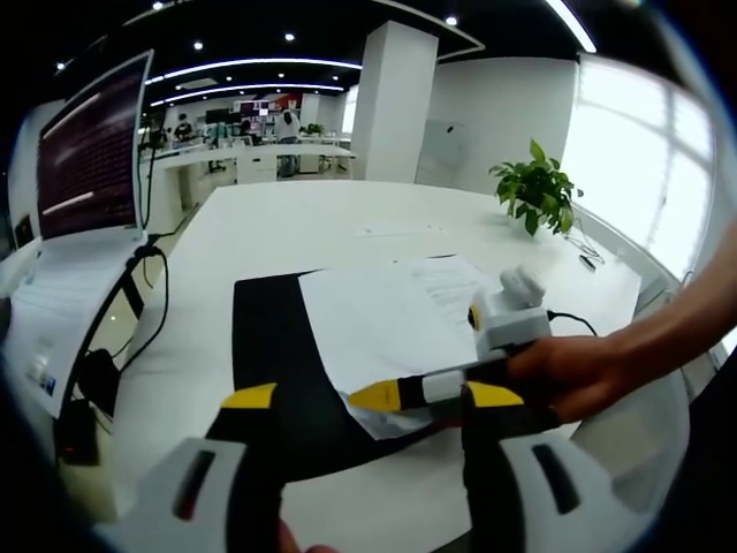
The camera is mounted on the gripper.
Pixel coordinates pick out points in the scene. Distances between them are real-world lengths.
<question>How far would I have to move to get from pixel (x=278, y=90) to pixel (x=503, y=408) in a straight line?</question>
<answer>The 3D distance between pixel (x=278, y=90) and pixel (x=503, y=408) comes to 7.967 m.</answer>
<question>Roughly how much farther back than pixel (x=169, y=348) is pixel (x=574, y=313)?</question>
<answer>Taking pixel (x=169, y=348) as the reference, pixel (x=574, y=313) is farther away by 0.190 m.</answer>
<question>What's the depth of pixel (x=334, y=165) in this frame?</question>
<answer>From where the picture was taken, pixel (x=334, y=165) is about 4.873 m away.</answer>
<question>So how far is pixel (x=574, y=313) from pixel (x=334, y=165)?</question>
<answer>The distance separating pixel (x=574, y=313) and pixel (x=334, y=165) is roughly 5.268 m.</answer>
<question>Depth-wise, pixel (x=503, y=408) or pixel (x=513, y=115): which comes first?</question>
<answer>Pixel (x=503, y=408) and pixel (x=513, y=115) differ in depth, and the closer of them is pixel (x=503, y=408).</answer>
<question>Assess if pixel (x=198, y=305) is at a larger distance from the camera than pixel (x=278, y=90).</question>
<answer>no</answer>
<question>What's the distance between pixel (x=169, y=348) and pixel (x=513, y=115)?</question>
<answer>The vector from pixel (x=169, y=348) to pixel (x=513, y=115) has a length of 3.287 m.</answer>
